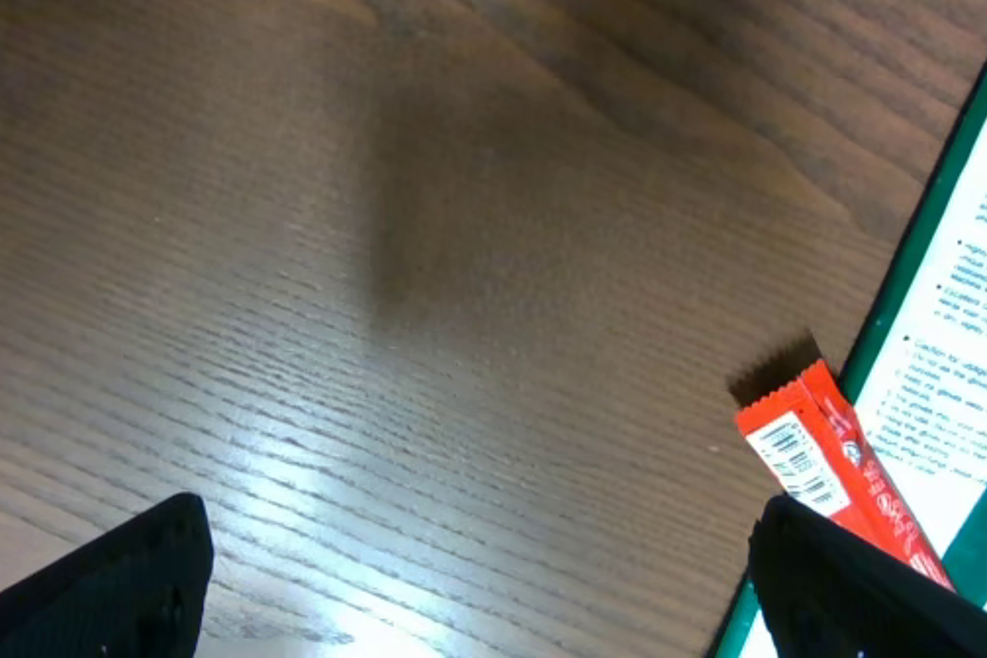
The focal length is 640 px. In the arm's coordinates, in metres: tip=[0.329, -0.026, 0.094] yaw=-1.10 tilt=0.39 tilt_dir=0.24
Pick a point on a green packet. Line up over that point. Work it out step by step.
Green packet: at (970, 376)
Spot straight below the gripper: (444, 390)
Gap right in the image ≈ 0.162 m
Gap up in the image ≈ 0.005 m
Image right, in the arm's axes = (cos(yaw), sin(yaw)) = (cos(-1.10), sin(-1.10)) = (0.454, -0.891)
Image up, in the arm's axes = (-sin(yaw), cos(yaw)) = (0.891, 0.454)
Move = gap right × image right + gap up × image up = 0.162 × (0.454, -0.891) + 0.005 × (0.891, 0.454) = (0.078, -0.142) m
Goal = tip + move = (0.329, -0.026) + (0.078, -0.142) = (0.407, -0.168) m
Length of the move = √(0.078² + (-0.142)²) = 0.162 m
Lined up already (within 0.02 m)? 0.162 ≥ 0.02, so no
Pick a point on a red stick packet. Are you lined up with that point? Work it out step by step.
Red stick packet: at (799, 429)
Spot straight below the gripper: (444, 390)
Gap right in the image ≈ 0.106 m
Gap up in the image ≈ -0.010 m
Image right, in the arm's axes = (cos(yaw), sin(yaw)) = (cos(-1.10), sin(-1.10)) = (0.454, -0.891)
Image up, in the arm's axes = (-sin(yaw), cos(yaw)) = (0.891, 0.454)
Move = gap right × image right + gap up × image up = 0.106 × (0.454, -0.891) + (-0.010) × (0.891, 0.454) = (0.039, -0.099) m
Goal = tip + move = (0.329, -0.026) + (0.039, -0.099) = (0.368, -0.125) m
Length of the move = √(0.039² + (-0.099)²) = 0.106 m
Lined up (within 0.02 m)? 0.106 ≥ 0.02, so no
